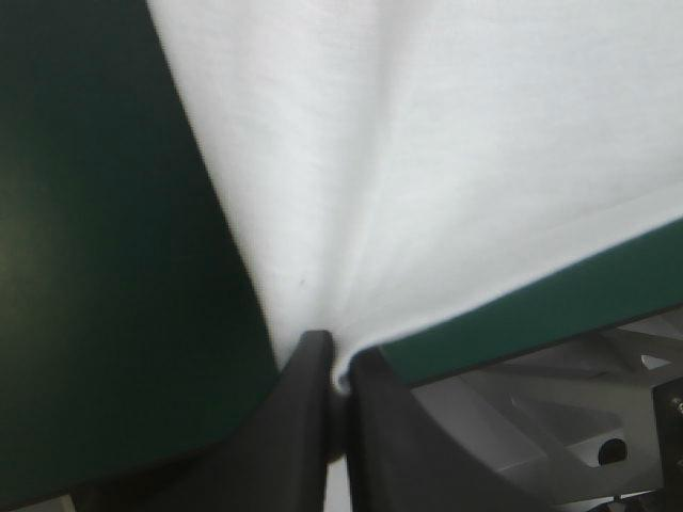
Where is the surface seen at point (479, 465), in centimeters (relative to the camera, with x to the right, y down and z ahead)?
(1.8, 3.1, 6.9)

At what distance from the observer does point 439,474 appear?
0.216 feet

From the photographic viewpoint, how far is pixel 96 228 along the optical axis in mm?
169

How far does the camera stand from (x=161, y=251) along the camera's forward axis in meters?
0.174

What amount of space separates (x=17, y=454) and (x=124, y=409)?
1.40 inches

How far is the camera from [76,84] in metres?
0.163

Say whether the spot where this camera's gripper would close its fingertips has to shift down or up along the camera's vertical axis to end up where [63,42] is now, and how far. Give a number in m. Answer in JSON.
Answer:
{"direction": "up", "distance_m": 0.088}

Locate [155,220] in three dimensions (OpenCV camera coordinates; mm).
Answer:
(-59, -3, 172)

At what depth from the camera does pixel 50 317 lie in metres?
0.170

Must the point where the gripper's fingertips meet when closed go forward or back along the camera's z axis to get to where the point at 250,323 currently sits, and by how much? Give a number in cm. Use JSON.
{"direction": "forward", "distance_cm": 6.3}

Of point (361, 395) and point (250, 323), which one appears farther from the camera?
point (250, 323)

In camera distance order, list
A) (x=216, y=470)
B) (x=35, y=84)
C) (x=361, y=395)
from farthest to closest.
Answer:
(x=35, y=84) > (x=361, y=395) > (x=216, y=470)

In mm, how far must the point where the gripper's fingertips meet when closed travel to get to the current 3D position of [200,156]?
89

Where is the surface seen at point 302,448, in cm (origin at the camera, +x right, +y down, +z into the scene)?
(-0.5, 3.0, 7.3)

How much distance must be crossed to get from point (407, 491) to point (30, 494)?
168 mm

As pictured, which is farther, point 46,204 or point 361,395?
point 46,204

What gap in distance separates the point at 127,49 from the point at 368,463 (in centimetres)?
14.5

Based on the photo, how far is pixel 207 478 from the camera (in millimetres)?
65

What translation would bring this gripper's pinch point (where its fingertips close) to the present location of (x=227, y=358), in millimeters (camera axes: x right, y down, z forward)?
(-39, 13, 63)

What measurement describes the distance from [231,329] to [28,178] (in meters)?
0.079

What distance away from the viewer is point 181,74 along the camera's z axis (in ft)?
0.560

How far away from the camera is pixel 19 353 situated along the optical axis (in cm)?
17.0

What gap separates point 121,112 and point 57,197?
33 millimetres

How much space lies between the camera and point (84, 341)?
0.173 m

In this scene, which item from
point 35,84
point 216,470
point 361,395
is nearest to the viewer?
point 216,470

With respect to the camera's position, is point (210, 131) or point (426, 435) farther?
point (210, 131)

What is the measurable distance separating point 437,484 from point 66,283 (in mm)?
145
